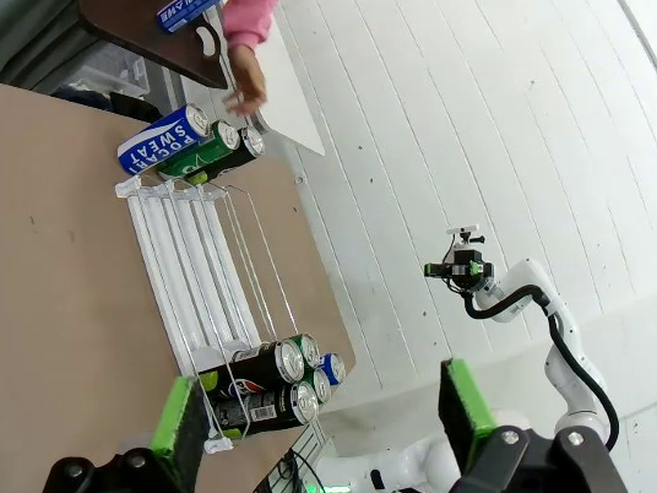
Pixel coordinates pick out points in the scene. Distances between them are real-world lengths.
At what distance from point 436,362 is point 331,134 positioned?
1.24 metres

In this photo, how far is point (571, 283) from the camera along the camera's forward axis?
1870 millimetres

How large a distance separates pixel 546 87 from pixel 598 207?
2.051 feet

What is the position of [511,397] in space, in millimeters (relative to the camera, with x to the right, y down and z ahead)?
(881, 734, 1941)

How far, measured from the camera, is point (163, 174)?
64.2cm

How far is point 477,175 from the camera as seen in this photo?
1986 millimetres

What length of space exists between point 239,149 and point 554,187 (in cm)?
170.5

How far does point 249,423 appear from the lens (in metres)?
0.53

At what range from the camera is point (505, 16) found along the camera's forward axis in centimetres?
187.5

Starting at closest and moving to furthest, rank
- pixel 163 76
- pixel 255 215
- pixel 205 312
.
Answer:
pixel 205 312, pixel 255 215, pixel 163 76

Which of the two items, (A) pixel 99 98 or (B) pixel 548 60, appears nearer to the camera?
(A) pixel 99 98

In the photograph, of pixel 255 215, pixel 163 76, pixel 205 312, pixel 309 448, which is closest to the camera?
pixel 205 312

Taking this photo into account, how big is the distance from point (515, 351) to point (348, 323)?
0.84 m

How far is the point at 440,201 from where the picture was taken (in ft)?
6.69

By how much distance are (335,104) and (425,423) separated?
5.506 feet

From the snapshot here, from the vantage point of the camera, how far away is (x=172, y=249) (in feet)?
2.00

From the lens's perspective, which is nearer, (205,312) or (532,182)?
(205,312)

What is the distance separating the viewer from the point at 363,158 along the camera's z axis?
7.005 ft

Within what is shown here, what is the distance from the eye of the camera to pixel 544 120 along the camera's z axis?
1881 mm

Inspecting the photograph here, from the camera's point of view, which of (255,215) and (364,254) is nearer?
(255,215)

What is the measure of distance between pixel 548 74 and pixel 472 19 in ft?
1.51

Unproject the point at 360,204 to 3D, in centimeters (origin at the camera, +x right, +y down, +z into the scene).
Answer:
(15.8, -20.6, 215.6)

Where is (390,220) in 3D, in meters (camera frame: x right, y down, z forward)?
(0.296, -0.126, 2.115)
